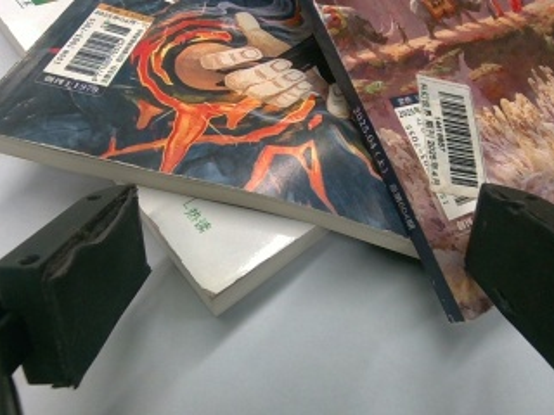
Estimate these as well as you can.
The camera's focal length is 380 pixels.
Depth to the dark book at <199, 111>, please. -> approx. 11.2cm
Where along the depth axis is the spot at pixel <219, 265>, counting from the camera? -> approx. 9.5cm
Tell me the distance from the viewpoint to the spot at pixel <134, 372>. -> approx. 9.6cm
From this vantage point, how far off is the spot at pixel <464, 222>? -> approx. 10.2cm
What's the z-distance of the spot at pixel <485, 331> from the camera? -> approx. 11.2cm
